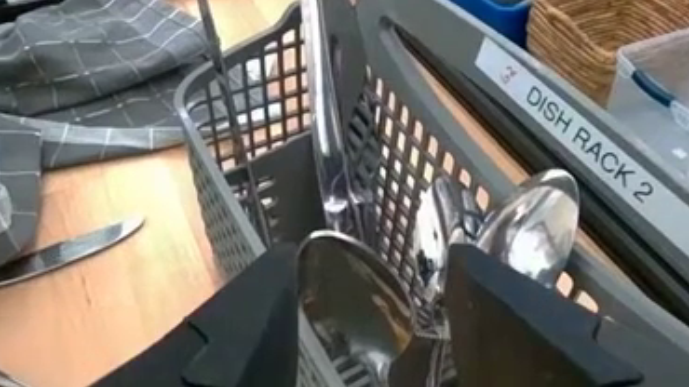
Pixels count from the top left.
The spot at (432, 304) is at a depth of 228 mm.
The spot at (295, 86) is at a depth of 344 mm.
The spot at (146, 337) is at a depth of 357 mm.
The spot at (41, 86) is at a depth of 462 mm.
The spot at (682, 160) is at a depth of 1569 mm.
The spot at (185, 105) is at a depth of 305 mm.
